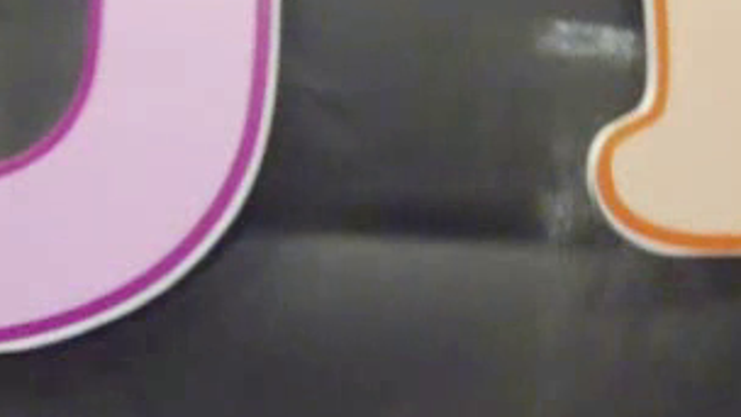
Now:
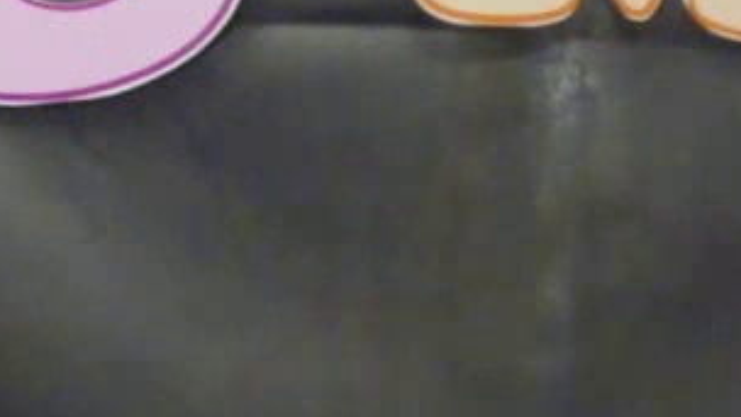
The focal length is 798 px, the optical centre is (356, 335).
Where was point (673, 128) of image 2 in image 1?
out of view
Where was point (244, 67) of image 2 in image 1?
[255, 313]
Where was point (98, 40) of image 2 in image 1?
[1, 241]
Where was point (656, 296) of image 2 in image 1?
out of view
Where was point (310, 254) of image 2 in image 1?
out of view
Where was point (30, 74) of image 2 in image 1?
out of view
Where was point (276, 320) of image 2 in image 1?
out of view
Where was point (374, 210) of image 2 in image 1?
out of view
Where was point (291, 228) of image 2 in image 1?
out of view
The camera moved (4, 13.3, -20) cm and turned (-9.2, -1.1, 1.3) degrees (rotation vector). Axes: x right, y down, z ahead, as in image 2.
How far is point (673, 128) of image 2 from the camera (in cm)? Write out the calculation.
Match in image 1: out of view, so can't triangulate
Estimated depth ≈ 47.5 cm
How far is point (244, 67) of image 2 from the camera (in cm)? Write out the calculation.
Match in image 1: (255, 313)
Lens distortion: too large to triangulate
Estimated depth ≈ 45.0 cm
